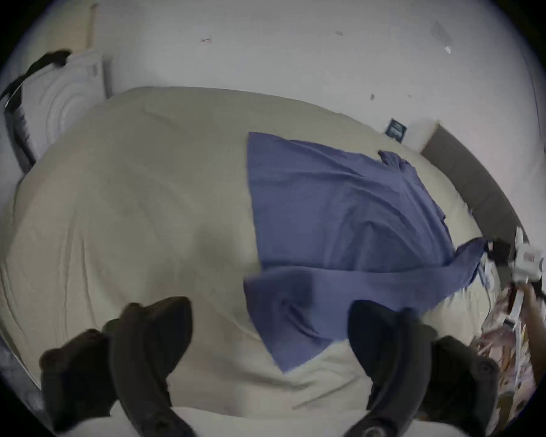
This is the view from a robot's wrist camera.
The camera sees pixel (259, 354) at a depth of 13.2 centimeters.
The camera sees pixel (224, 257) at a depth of 18.5 centimeters.
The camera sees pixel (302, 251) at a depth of 21.1 centimeters.
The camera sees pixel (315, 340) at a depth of 14.7 centimeters.
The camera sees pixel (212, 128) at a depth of 35.5 centimeters.
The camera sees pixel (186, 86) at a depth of 70.2 centimeters.
